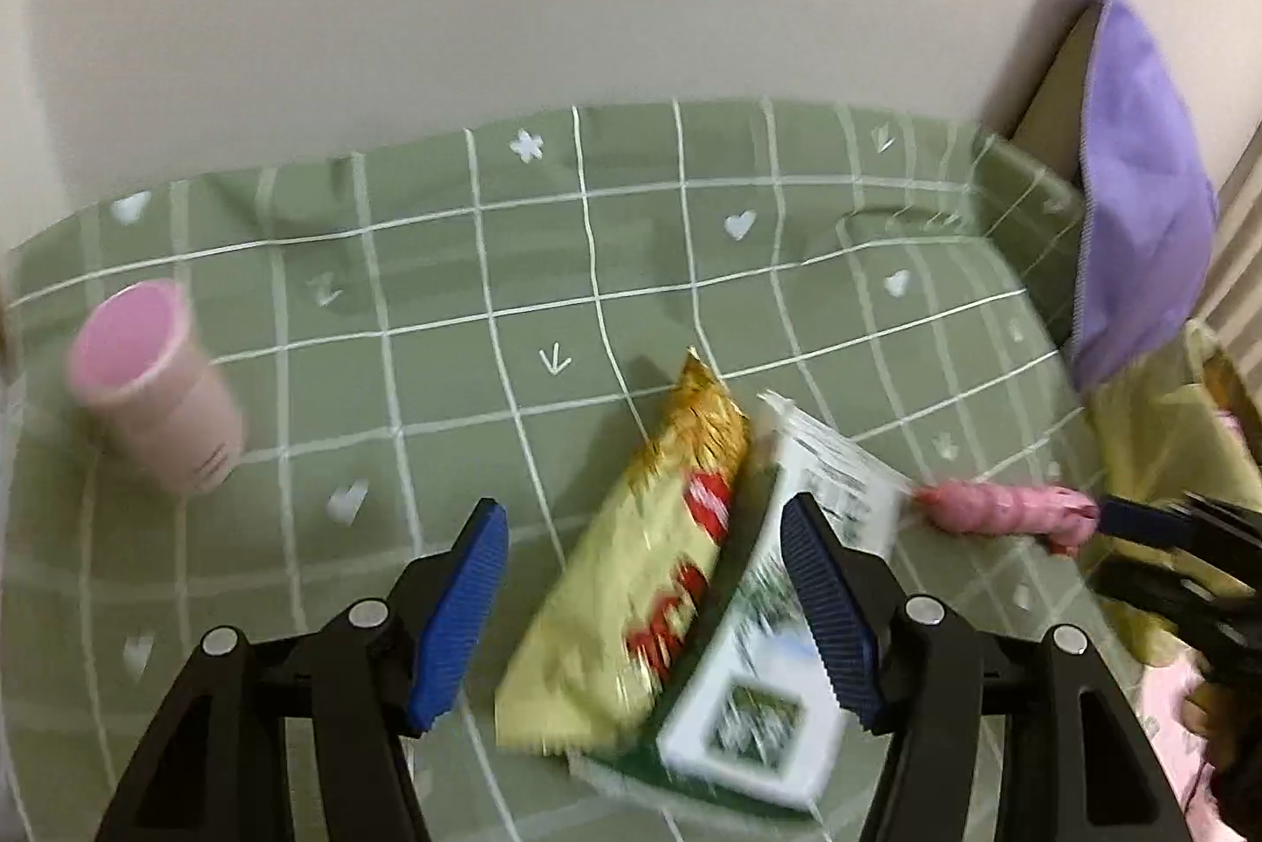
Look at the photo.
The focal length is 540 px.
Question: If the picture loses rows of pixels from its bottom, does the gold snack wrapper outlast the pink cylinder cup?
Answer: no

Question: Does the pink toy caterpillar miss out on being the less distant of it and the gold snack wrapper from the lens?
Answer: yes

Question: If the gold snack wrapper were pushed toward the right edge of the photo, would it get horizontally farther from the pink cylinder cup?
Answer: yes

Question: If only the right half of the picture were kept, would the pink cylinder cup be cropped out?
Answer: yes

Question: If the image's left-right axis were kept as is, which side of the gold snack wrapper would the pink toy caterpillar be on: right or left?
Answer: right

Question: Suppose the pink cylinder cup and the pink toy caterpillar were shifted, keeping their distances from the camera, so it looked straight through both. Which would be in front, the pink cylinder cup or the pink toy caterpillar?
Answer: the pink cylinder cup

